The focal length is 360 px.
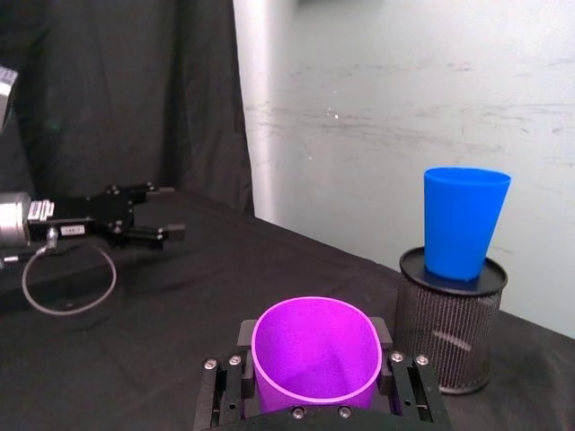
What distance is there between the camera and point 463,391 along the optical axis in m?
0.289

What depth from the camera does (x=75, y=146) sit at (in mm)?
773

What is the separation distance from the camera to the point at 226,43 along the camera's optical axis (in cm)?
91.3

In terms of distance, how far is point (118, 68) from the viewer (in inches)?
30.64

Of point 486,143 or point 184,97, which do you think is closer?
point 486,143

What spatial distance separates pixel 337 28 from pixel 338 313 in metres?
0.811

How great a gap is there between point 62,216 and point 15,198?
4.6 centimetres

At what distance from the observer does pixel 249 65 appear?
102.6 cm

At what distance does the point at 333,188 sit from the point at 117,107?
21.81 inches

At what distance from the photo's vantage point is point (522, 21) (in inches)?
22.14

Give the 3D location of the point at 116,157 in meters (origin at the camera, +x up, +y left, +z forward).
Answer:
(0.137, 0.398, 0.823)

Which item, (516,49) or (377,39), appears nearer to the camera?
(516,49)

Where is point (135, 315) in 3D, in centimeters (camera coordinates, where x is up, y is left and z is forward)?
(-11.3, 17.2, 39.9)

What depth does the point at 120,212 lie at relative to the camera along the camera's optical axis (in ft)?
1.259

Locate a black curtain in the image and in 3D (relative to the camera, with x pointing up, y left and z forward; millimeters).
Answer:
(117,90), at (283, 381, 789)

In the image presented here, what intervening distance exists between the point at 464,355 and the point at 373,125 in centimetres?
61.3

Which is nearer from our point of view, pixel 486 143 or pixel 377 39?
pixel 486 143

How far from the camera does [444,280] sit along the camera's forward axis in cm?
28.2
